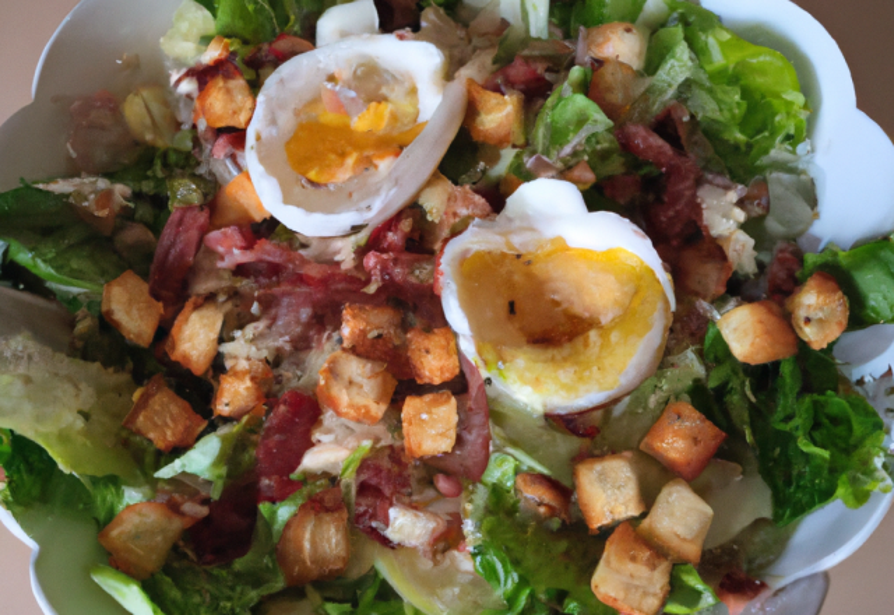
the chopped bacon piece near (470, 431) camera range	16.1 centimeters
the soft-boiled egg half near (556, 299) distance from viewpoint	16.6 centimeters
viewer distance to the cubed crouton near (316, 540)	15.2 centimeters
